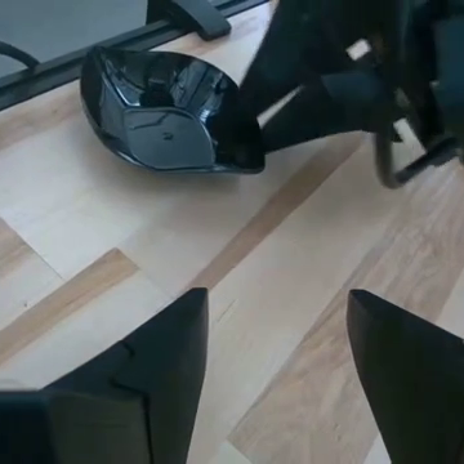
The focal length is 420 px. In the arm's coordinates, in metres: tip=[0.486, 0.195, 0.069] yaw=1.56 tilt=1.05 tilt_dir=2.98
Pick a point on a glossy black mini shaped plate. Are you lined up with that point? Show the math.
Glossy black mini shaped plate: pixel (164, 106)
Where the gripper would land if lowered vertically: (221, 390)
Gap right in the picture ≈ -0.040 m
Gap up in the picture ≈ 0.113 m
Picture right, in the arm's axes = (cos(yaw), sin(yaw)) = (cos(1.56), sin(1.56)) = (0.011, 1.000)
Picture up, in the arm's axes = (-sin(yaw), cos(yaw)) = (-1.000, 0.011)
Move = gap right · picture right + gap up · picture up = -0.040 · (0.011, 1.000) + 0.113 · (-1.000, 0.011) = (-0.113, -0.039) m
Goal = tip + move = (0.486, 0.195) + (-0.113, -0.039) = (0.373, 0.156) m
Length of the move = √((-0.113)² + (-0.039)²) = 0.120 m
Lined up (within 0.02 m)? 0.120 ≥ 0.02, so no
